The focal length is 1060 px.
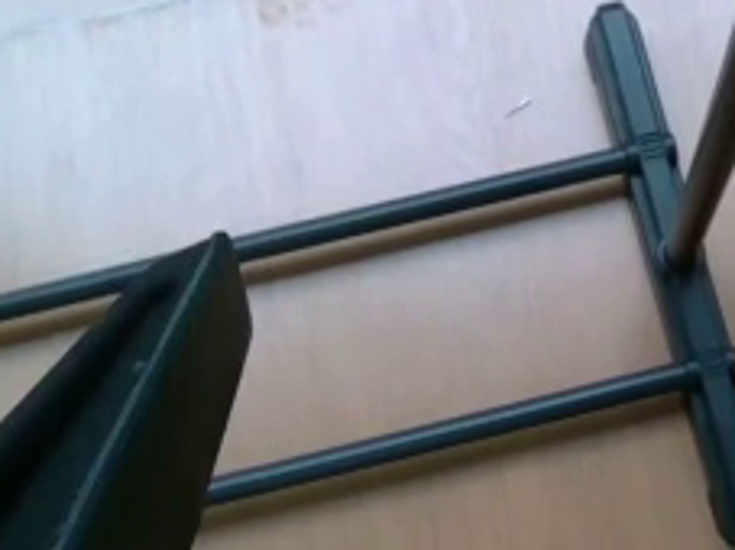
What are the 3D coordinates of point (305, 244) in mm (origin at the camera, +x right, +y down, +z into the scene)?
(-41, -21, 777)

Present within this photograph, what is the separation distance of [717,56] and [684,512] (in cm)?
34.8

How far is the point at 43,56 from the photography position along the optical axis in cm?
87.4

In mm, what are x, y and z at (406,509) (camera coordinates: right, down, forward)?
(28, 161, 721)

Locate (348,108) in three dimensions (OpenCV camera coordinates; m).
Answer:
(-0.012, -0.125, 0.819)

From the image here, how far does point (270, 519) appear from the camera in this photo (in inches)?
28.95

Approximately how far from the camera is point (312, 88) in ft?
2.718

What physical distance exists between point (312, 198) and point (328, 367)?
0.129 meters

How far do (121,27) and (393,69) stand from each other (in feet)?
0.708

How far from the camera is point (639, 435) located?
708mm

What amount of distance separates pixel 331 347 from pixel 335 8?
0.895 feet

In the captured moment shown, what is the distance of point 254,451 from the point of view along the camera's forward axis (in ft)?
2.460

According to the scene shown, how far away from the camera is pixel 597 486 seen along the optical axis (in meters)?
0.703

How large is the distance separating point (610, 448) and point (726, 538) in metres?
0.099

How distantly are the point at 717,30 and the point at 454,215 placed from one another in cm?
25.1

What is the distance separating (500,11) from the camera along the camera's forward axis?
823 millimetres

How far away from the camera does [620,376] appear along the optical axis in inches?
27.94

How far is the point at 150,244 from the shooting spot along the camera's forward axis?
80.8 centimetres
